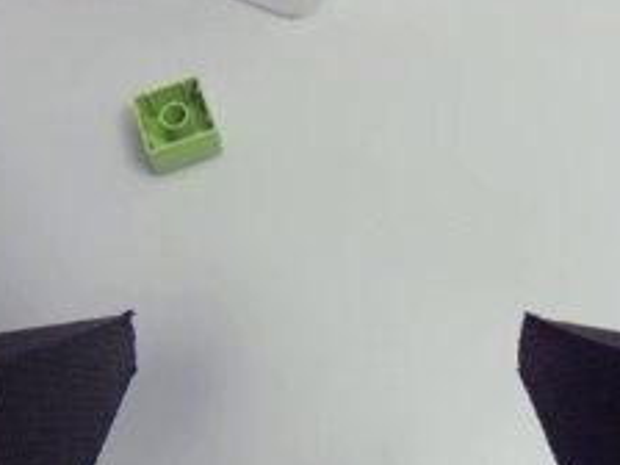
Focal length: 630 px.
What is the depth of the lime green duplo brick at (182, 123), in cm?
27.9
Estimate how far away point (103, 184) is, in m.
0.271
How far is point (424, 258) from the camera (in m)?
0.261
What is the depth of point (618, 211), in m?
0.273
